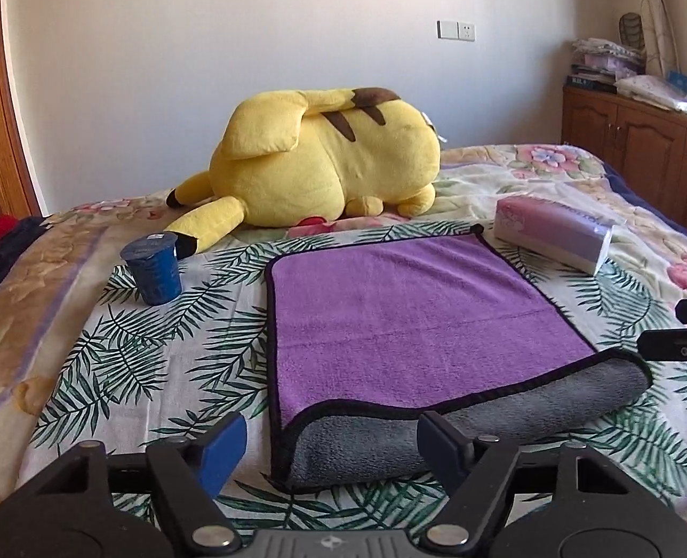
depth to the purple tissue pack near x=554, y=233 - 44.0 cm
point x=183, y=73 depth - 130.5 cm
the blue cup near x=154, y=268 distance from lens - 38.2 cm
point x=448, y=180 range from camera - 79.5 cm
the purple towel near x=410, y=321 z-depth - 34.7 cm
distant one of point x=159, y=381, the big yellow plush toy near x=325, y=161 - the big yellow plush toy near x=325, y=161
